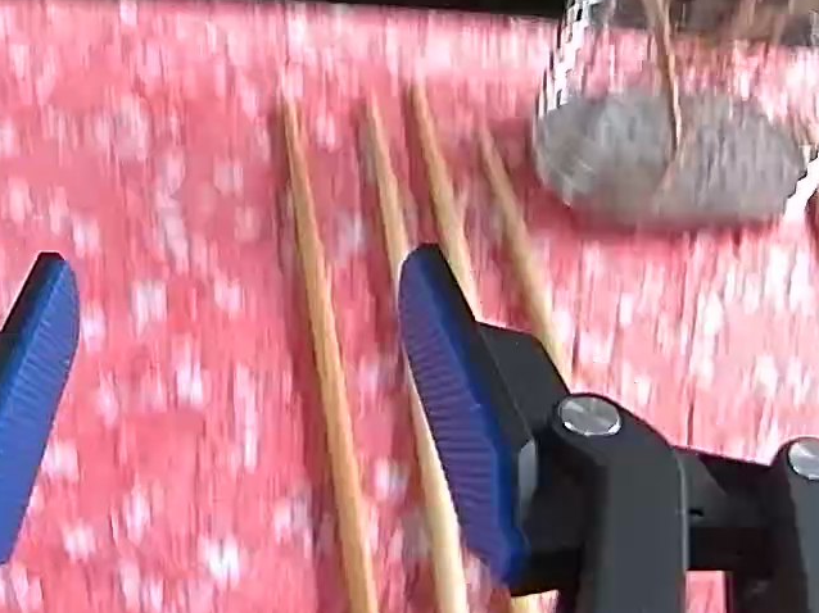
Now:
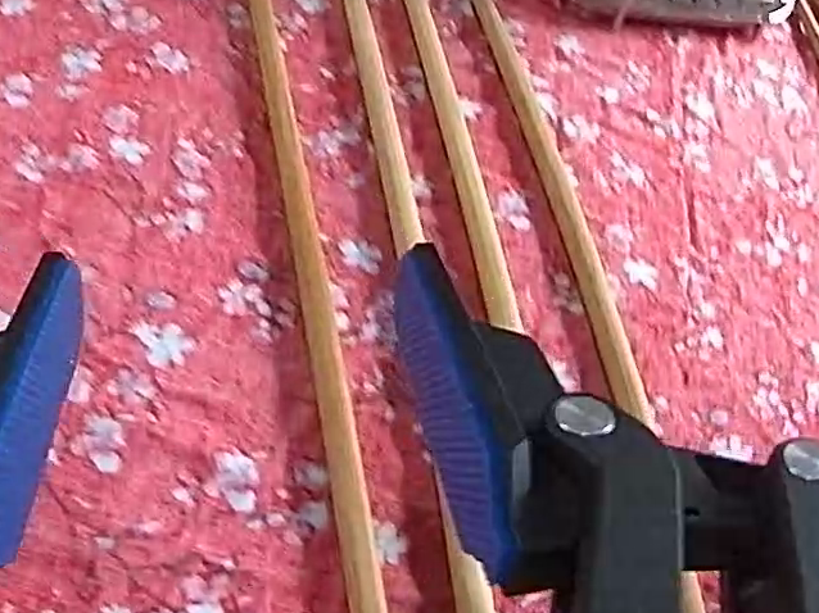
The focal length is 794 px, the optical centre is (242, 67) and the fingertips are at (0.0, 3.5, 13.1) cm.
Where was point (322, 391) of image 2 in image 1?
[352, 594]
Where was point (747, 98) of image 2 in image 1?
[756, 293]
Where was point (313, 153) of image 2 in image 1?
[354, 386]
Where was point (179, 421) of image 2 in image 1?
out of view
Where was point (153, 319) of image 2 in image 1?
[214, 539]
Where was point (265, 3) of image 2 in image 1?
[313, 231]
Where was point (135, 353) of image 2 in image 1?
[199, 566]
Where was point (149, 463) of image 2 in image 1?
out of view
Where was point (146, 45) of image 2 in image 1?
[207, 280]
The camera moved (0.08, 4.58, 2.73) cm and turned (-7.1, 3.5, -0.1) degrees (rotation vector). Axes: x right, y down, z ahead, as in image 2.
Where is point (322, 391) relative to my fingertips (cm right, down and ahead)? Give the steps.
Match in image 1: (352, 594)
Lens distortion: too large to triangulate
Estimated depth ≈ 16.0 cm
Right of the camera ≈ 1.7 cm
Down from the camera ≈ 7.0 cm
Offset = (right, down, depth) - fingertips = (1.7, 7.0, 16.0) - (0.0, 3.5, 13.1) = (1.7, 3.5, 2.9) cm
Would closing now pinch that exact spot? no
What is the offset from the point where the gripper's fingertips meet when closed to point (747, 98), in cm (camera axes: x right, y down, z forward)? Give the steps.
Match in image 1: (756, 293)
Lens distortion: too large to triangulate
Estimated depth ≈ 24.9 cm
Right of the camera ≈ 18.6 cm
Down from the camera ≈ 1.1 cm
Offset = (right, down, depth) - fingertips = (18.6, 1.1, 24.9) - (0.0, 3.5, 13.1) = (18.6, -2.4, 11.8) cm
Would closing now pinch that exact spot? no
